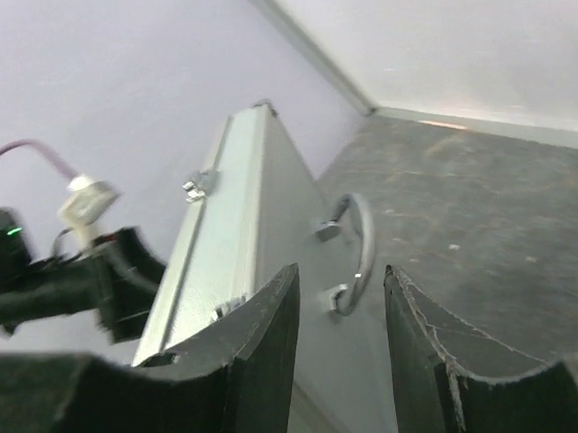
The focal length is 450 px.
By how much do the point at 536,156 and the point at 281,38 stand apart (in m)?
0.594

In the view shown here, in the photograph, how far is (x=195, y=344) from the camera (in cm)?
8.6

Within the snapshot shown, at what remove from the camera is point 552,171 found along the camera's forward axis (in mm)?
422

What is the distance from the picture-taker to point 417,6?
50.1 cm

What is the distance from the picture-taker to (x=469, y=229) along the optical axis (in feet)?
1.528

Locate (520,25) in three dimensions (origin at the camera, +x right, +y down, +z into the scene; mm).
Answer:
(212, -176, 389)

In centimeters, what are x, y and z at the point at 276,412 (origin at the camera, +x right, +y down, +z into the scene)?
(-0.3, 4.4, 10.1)

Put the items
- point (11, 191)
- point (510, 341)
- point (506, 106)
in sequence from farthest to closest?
point (11, 191) > point (506, 106) > point (510, 341)

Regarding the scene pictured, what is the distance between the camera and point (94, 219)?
0.493m

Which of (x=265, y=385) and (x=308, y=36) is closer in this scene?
(x=265, y=385)

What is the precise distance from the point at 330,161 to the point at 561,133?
1.882ft

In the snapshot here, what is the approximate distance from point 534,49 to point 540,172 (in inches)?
4.79

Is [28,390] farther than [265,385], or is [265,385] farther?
[265,385]

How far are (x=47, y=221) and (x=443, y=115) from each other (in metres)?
0.737

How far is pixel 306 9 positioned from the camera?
791mm

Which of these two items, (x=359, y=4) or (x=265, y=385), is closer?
(x=265, y=385)

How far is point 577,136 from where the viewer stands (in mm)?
424

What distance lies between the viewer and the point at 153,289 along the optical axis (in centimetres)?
49.6

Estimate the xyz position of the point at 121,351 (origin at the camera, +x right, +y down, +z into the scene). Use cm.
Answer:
(-34.2, 28.0, 97.3)

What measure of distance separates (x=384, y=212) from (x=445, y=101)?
7.69 inches

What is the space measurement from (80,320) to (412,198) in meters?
0.735

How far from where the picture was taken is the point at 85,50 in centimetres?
83.1

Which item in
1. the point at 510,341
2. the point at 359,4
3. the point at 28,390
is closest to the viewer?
the point at 28,390
